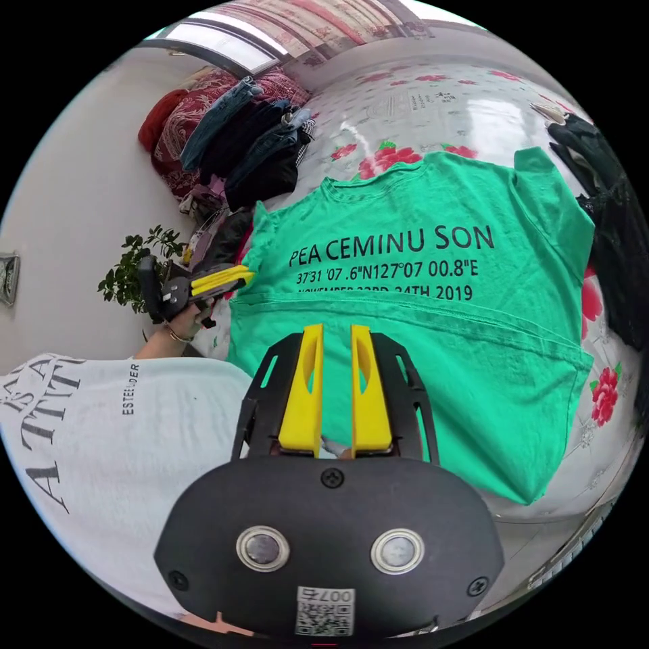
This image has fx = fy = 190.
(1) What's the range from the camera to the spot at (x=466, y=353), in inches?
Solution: Close to 7.3in.
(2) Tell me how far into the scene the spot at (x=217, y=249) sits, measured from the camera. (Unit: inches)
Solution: 20.5in from the camera.
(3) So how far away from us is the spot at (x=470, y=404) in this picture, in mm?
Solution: 160mm, roughly.
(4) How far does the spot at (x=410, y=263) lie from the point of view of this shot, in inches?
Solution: It's roughly 9.6in from the lens.
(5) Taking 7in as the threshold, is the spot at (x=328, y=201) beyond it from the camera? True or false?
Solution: True.
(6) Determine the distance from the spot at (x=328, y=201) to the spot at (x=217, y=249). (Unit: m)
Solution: Roughly 0.385m in a straight line.
